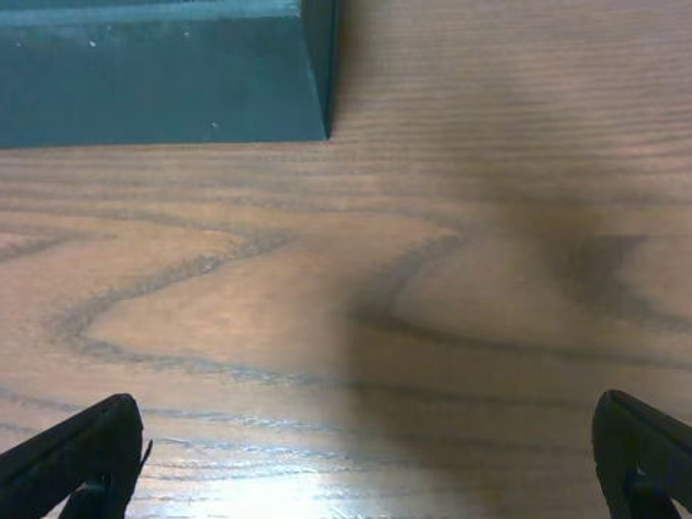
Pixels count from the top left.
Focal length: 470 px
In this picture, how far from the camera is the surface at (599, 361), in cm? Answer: approx. 18.6 cm
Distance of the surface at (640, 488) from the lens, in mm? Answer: approx. 74 mm
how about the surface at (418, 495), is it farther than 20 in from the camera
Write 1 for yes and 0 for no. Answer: 0
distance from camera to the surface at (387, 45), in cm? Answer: approx. 25.2 cm
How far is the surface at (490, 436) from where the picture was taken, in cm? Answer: approx. 18.2 cm
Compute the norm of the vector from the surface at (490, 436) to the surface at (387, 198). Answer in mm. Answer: approx. 112 mm
